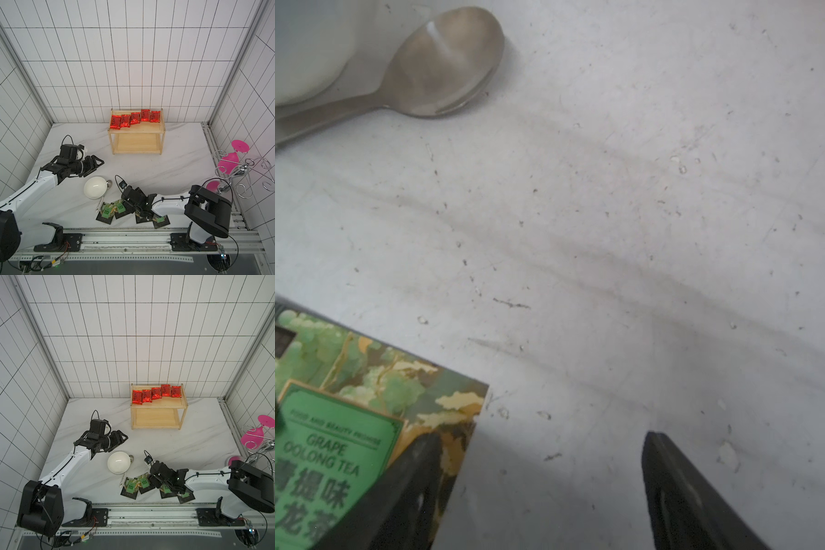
Before grasping the metal spoon at pixel <443, 61>, should you move the gripper right? Format: JSON -> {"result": false}
How far past the fingertips, in the pointing direction, is the metal spoon at pixel <443, 61> (inches)? A rough figure will do. Format: JSON -> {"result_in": 3}
In the robot's wrist image, does the tool tip move up or down to aim at the metal spoon at pixel <443, 61>? Format: JSON -> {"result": "up"}
